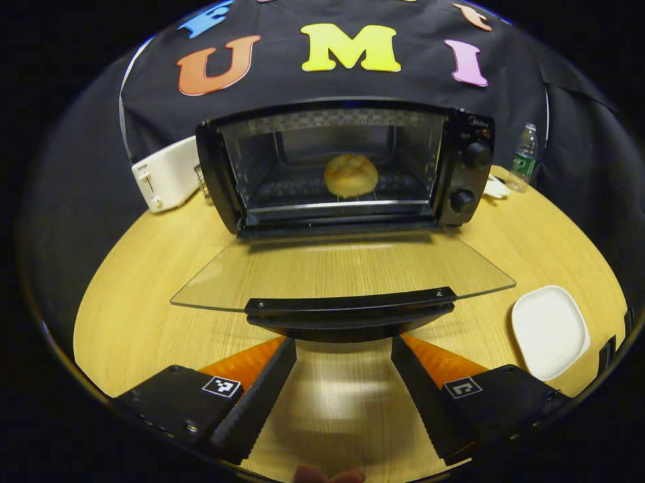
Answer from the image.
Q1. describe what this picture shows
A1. A gripper faces an open black toaster oven with a bread roll inside, on a wooden table with a white plate, a white toaster and a bottle, in front of a dark cloth with colorful letters.

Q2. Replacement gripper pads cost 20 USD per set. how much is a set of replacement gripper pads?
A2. 20 USD

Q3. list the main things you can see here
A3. toaster oven, bread roll, white toaster, plate, bottle, colored letters, gripper

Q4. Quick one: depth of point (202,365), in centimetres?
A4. about 14.9 cm

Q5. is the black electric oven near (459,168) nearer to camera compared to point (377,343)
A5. no

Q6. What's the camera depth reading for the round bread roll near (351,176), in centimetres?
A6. about 24.4 cm

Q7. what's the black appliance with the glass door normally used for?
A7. baking or toasting food

